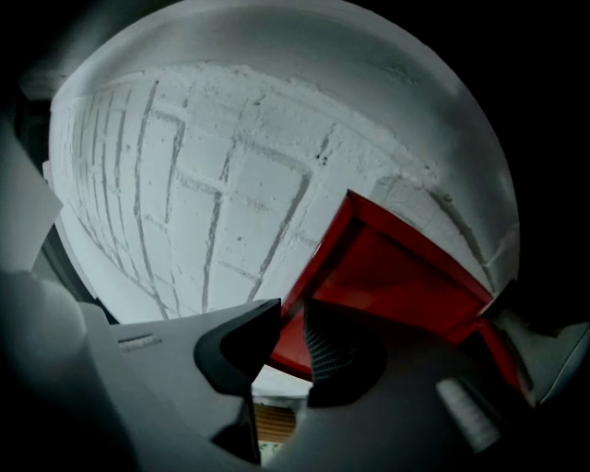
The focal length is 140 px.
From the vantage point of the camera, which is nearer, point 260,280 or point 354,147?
point 354,147

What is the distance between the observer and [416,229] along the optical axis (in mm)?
88

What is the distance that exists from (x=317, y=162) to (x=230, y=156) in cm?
6.2

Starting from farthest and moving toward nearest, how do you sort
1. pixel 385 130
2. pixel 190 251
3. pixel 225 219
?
1. pixel 190 251
2. pixel 225 219
3. pixel 385 130

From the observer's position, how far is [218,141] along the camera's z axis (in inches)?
3.32

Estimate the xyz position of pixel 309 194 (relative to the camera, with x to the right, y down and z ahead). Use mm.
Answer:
(10, -26, 94)

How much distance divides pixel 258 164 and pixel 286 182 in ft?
0.077

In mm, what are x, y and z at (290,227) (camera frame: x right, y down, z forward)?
(-3, -3, 107)

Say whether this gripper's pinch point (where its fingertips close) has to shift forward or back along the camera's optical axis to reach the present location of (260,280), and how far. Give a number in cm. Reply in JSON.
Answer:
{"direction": "forward", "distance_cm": 3.4}

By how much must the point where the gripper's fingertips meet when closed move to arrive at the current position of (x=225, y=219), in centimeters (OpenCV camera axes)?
(-5.4, -6.3, 0.7)

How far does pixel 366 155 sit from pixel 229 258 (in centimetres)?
14.8

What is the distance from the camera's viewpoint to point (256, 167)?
90 millimetres

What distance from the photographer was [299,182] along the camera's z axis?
9.1 cm

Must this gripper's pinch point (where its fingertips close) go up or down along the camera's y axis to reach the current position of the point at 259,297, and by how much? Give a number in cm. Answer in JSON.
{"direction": "down", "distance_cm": 2.4}

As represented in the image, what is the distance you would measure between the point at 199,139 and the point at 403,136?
145mm

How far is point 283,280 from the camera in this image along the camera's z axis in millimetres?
135

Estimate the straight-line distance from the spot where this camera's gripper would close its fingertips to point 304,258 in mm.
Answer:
35

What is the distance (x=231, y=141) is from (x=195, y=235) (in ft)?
0.330

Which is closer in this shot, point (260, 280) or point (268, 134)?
point (268, 134)

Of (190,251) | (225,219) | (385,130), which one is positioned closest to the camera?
(385,130)

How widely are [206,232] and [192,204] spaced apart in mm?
31

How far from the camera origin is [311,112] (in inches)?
2.73

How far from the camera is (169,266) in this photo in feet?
0.547

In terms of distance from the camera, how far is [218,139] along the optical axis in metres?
0.084

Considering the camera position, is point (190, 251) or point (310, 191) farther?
point (190, 251)

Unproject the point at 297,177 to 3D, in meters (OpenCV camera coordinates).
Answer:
(0.001, -0.036, 0.090)

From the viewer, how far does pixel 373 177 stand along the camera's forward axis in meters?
0.081
